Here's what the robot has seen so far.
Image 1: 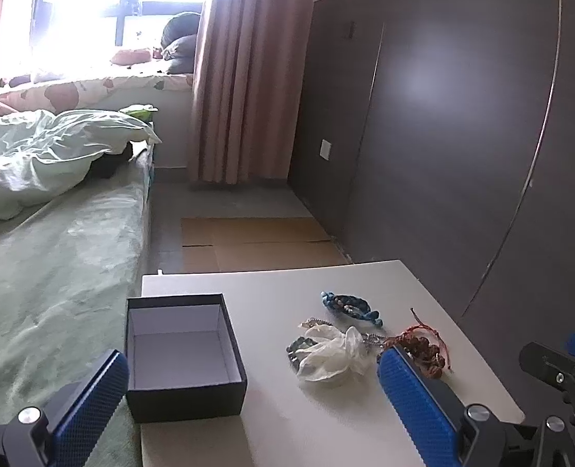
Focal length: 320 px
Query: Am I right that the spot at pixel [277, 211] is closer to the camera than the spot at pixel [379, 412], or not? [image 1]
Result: no
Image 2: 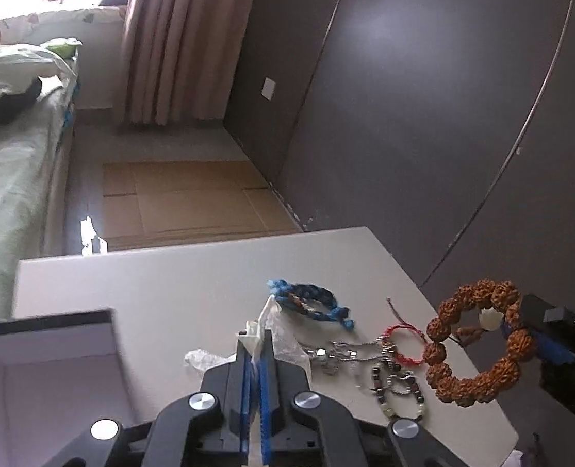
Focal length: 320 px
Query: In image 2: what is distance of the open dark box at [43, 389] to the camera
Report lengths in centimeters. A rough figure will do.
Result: Depth: 15 cm.
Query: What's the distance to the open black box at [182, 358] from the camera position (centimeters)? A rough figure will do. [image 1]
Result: 31 cm.
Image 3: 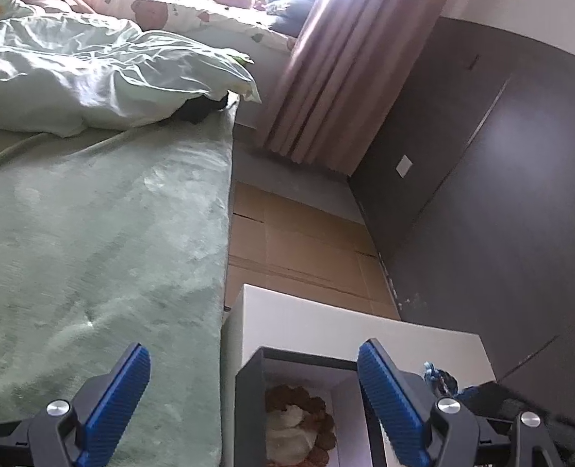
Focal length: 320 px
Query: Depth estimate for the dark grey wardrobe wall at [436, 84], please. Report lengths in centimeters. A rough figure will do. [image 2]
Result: Maybe 66 cm.
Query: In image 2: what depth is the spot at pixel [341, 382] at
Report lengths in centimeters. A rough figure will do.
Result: The depth is 25 cm.
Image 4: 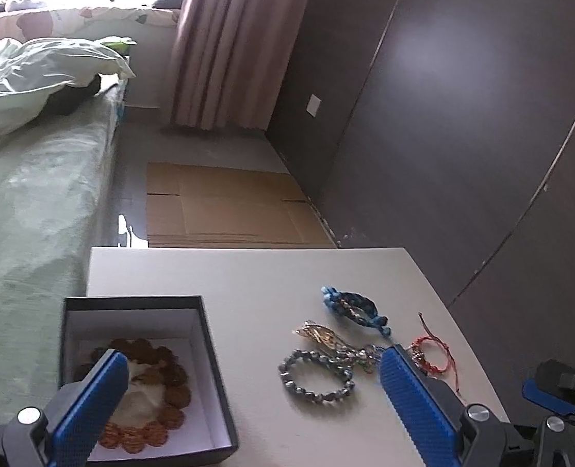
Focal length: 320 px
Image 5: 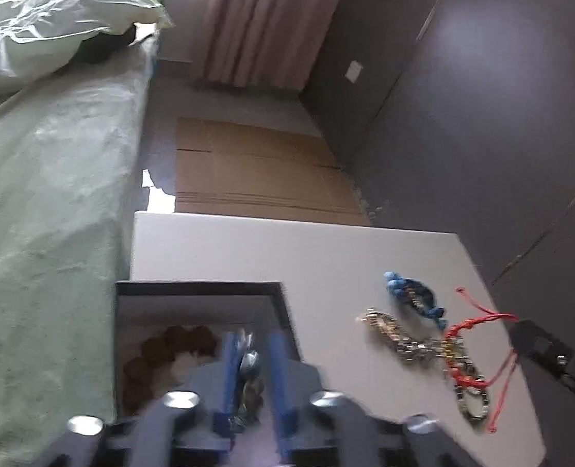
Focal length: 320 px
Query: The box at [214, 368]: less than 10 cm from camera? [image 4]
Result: no
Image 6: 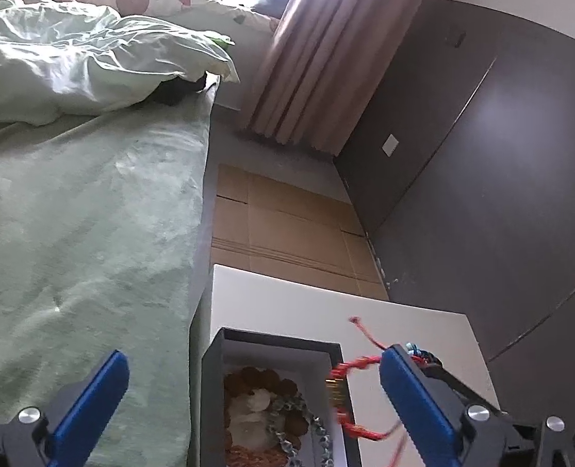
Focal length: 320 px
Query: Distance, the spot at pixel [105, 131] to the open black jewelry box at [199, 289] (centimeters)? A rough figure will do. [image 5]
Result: About 30 cm apart.
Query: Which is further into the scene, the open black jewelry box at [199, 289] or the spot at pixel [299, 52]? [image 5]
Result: The spot at pixel [299, 52] is farther.
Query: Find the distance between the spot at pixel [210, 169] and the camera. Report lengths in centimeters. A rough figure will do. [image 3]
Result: 52 cm or so.
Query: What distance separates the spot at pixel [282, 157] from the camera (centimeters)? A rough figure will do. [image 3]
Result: It's about 178 cm away.
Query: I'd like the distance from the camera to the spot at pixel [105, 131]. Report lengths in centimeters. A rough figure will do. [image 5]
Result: That's 35 cm.
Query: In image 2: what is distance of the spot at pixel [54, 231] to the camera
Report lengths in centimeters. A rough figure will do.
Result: It's about 53 cm away.
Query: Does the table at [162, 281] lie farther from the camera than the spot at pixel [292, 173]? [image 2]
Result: no
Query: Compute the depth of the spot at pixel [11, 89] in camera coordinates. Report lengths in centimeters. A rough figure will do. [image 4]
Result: 40 cm, roughly.
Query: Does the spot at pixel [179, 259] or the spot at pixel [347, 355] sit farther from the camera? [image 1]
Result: Probably the spot at pixel [179, 259].
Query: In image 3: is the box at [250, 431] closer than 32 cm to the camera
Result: yes
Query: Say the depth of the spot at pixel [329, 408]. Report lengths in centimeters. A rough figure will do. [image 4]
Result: Depth: 25 cm.
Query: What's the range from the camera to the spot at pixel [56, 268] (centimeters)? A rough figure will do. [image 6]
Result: Estimated at 24 cm.
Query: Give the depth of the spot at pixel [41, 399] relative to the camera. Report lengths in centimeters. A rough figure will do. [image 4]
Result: 16 cm from the camera.
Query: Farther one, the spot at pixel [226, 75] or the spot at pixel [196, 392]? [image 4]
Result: The farther one is the spot at pixel [226, 75].
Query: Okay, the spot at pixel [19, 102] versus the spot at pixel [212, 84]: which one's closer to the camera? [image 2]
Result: The spot at pixel [19, 102] is in front.
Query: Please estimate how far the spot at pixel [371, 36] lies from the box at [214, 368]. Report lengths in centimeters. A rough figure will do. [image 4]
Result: I'd say 123 cm.
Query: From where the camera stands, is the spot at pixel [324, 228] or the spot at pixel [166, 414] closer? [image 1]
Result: The closer one is the spot at pixel [166, 414].
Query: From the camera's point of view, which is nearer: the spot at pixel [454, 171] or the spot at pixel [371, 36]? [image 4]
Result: The spot at pixel [454, 171].
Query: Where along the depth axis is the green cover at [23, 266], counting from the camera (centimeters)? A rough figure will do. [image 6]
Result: Approximately 22 cm.
